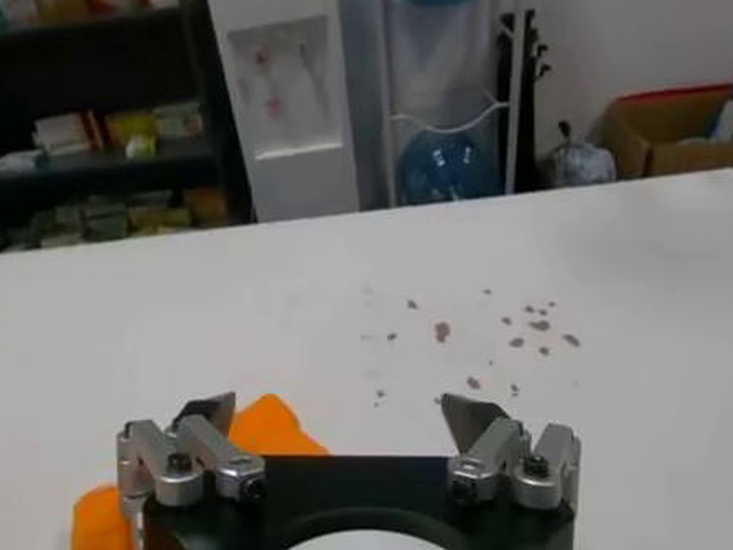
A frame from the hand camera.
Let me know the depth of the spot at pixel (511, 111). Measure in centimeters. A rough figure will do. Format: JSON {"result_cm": 147}
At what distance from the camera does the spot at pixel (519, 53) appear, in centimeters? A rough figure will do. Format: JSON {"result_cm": 138}
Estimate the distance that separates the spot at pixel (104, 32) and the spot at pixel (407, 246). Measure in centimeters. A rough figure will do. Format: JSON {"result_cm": 156}
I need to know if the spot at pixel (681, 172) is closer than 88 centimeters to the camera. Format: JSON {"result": false}
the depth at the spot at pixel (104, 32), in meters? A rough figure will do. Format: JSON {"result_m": 1.54}
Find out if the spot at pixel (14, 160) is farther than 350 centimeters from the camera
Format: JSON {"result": false}
